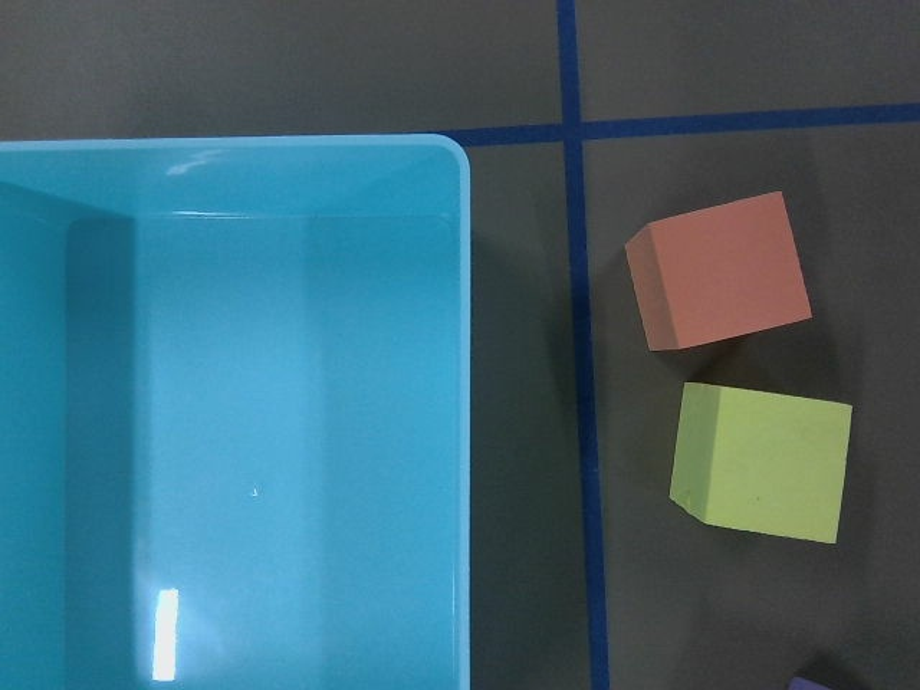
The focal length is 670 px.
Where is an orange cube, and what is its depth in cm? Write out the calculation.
Pixel: (716, 272)
Endpoints: (635, 292), (796, 254)
Size in the image = sqrt((796 - 635)^2 + (292 - 254)^2) = 165 px
Actual size: about 7.8 cm
Distance = focal length * actual size / size in the image = 670 * 7.8 / 165 = 31.7 cm
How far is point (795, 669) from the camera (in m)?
0.359
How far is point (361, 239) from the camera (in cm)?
36.7
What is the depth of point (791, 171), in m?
0.361
